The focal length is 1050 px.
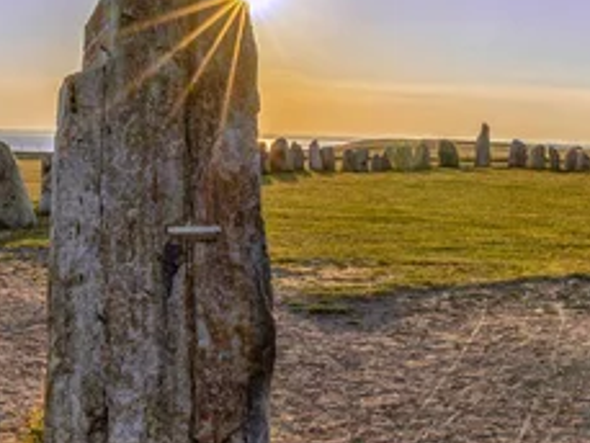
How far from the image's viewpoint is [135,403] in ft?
21.2

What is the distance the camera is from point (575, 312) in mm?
13108

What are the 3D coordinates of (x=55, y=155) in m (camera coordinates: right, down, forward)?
(-1.47, -0.41, 6.52)

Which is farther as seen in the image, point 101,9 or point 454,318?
point 454,318

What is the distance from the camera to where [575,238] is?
20.7 m

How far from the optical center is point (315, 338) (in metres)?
12.2

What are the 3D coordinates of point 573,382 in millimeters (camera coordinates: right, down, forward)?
(2715, 1568, 10258)

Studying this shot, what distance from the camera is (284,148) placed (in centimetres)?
3949

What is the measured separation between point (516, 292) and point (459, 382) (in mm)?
4127

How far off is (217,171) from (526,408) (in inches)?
182

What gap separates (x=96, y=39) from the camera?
21.9ft

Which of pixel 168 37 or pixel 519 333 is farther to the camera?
pixel 519 333

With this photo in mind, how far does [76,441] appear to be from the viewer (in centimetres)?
658

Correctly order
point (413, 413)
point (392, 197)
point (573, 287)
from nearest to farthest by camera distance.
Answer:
point (413, 413) < point (573, 287) < point (392, 197)

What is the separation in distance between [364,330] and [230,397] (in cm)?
625

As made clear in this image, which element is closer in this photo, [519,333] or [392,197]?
[519,333]

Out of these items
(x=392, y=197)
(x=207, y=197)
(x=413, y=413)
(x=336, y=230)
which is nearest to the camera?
(x=207, y=197)

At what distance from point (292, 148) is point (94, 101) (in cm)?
3503

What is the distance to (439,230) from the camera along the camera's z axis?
852 inches

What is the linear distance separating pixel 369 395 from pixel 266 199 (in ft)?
61.8

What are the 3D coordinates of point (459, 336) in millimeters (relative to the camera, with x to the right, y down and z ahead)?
(1905, 1320, 12163)

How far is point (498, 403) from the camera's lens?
980cm

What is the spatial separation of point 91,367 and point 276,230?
50.0ft
